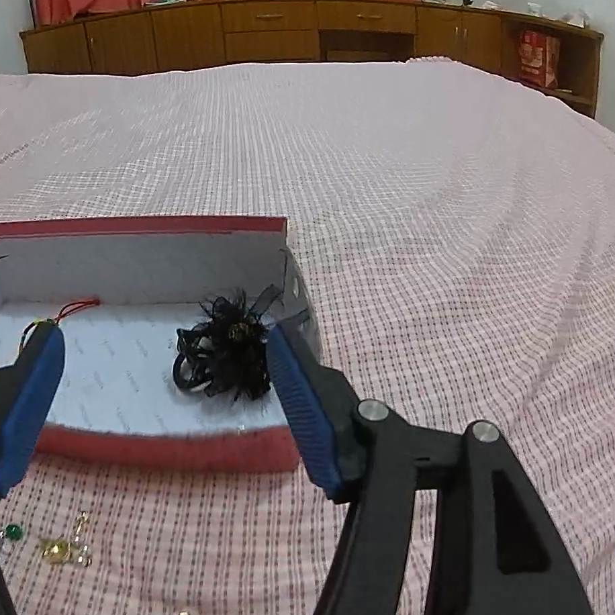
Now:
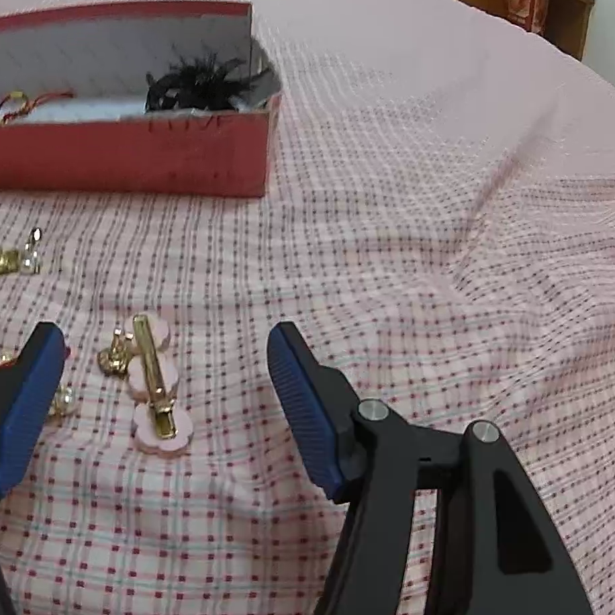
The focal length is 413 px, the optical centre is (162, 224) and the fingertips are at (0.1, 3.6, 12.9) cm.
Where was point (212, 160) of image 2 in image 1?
[247, 454]
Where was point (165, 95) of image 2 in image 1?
[197, 350]
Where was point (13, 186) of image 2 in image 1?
[54, 453]
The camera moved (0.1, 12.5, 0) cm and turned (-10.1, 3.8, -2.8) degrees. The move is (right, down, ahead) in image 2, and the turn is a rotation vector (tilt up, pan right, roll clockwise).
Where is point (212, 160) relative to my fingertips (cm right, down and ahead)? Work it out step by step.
Same point in image 1: (247, 454)
Lens distortion: too large to triangulate
Estimated depth: about 21.6 cm
Right of the camera = (x - centre x) * depth / focal length = (212 - 162) * 21.6 / 413 = 2.6 cm
Down from the camera = (y - centre y) * depth / focal length = (160 - 224) * 21.6 / 413 = -3.3 cm
Offset = (right, down, depth) - fingertips = (2.6, -3.3, 21.6) - (0.1, 3.6, 12.9) = (2.5, -6.9, 8.7) cm
If I closed now, would that point be between the fingertips? no
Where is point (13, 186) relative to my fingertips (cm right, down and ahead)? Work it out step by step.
Same point in image 1: (54, 453)
Lens distortion: too large to triangulate
Estimated depth: about 24.3 cm
Right of the camera: about -9.2 cm
Down from the camera: about -2.3 cm
Offset = (right, down, depth) - fingertips = (-9.2, -2.3, 24.3) - (0.1, 3.6, 12.9) = (-9.3, -5.9, 11.4) cm
If I closed now, would that point be between the fingertips? no
